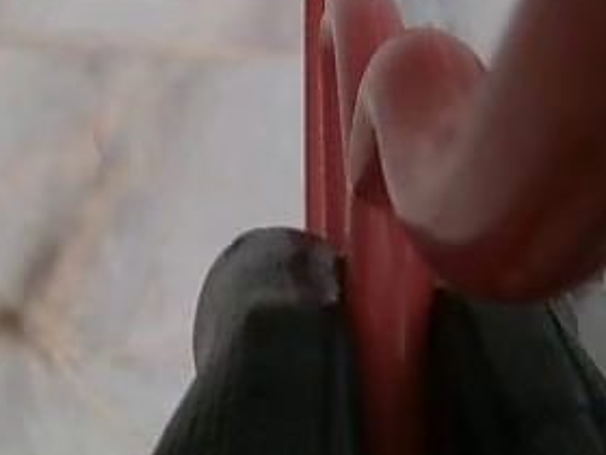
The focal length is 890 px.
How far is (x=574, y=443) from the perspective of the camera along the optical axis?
6.4cm

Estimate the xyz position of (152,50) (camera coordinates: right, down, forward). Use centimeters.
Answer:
(-11.3, -13.3, 66.3)

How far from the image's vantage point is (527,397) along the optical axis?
0.069 meters

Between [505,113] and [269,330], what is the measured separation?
1.34 inches

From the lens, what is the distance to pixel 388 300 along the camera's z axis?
8.2cm

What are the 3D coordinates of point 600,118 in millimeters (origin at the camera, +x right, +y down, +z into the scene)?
(27, -10, 80)

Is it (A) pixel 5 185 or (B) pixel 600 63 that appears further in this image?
(A) pixel 5 185

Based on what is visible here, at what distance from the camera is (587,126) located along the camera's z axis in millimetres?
81

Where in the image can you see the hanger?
(338, 16)

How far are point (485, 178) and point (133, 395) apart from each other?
0.650 meters

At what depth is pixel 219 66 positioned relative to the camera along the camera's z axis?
0.661 meters

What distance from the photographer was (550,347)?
0.247 ft

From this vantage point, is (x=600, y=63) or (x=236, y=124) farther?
(x=236, y=124)

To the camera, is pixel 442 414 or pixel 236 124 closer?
pixel 442 414

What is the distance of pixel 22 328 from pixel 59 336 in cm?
3.1

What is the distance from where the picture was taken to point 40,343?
705 millimetres

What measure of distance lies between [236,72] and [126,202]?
0.432 feet

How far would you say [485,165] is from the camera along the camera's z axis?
0.087 meters
